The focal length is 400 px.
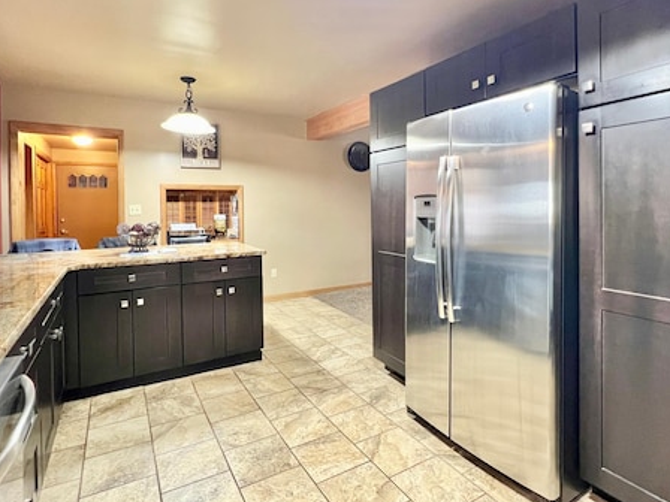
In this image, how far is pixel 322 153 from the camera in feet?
18.3

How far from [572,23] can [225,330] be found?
299cm

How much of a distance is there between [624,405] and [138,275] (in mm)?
2887

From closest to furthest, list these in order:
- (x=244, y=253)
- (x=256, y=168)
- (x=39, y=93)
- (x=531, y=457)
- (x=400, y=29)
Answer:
(x=531, y=457) < (x=400, y=29) < (x=244, y=253) < (x=39, y=93) < (x=256, y=168)

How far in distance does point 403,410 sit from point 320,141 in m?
3.95

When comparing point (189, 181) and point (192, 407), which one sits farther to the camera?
point (189, 181)

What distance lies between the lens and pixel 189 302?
3111 millimetres

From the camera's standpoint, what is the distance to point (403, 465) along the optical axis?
2.06m

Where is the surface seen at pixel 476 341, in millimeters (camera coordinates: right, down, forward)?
(694, 431, 1965)

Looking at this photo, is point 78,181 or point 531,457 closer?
point 531,457

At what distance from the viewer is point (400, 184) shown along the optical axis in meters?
2.72

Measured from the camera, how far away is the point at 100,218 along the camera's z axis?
693 centimetres

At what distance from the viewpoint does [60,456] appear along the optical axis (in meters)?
2.21

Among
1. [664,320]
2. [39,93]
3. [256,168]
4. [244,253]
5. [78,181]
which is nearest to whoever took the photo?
[664,320]

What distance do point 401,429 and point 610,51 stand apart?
7.06 ft

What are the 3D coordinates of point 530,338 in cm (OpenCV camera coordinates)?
(84, 37, 172)

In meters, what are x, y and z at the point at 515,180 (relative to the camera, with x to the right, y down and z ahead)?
(0.79, -0.32, 1.69)

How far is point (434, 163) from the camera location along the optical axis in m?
2.13

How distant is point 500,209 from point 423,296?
737mm

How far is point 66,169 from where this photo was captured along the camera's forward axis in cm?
670

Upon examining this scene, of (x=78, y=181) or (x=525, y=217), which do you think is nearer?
(x=525, y=217)

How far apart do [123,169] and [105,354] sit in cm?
236

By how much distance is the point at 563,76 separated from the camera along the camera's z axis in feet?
5.60
